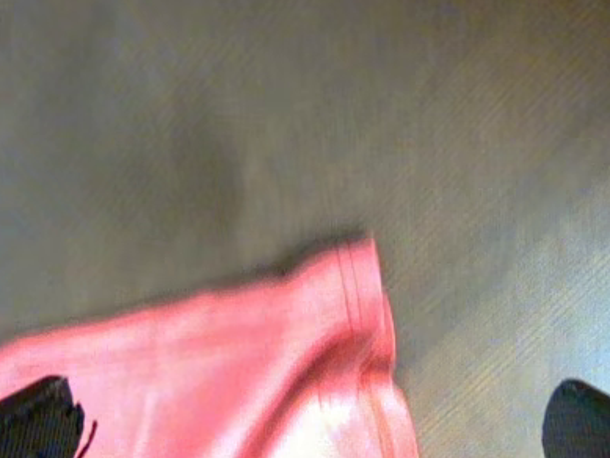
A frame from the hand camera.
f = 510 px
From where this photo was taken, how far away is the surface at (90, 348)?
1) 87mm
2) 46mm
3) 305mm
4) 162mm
3
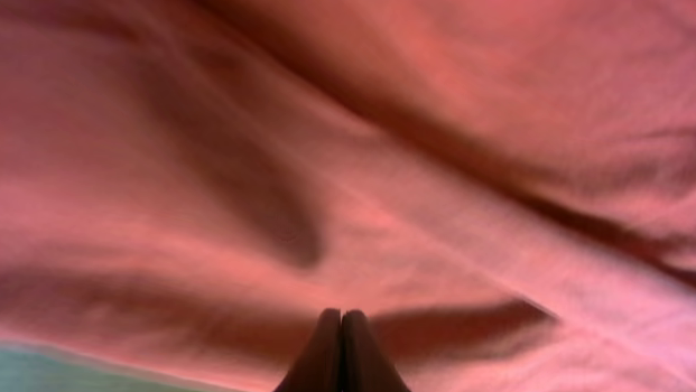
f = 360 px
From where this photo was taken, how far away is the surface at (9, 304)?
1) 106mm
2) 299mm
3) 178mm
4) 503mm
1
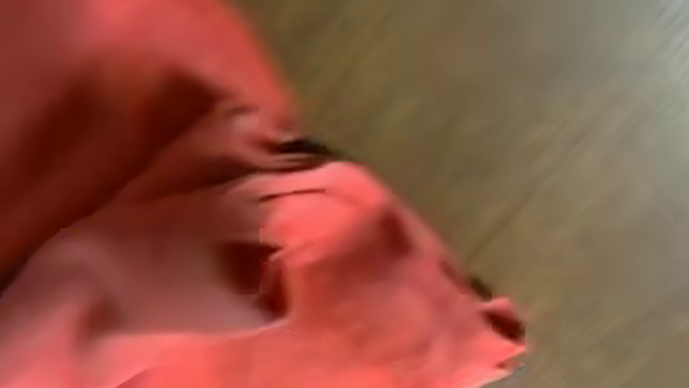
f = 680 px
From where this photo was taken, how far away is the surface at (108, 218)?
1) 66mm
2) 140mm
2
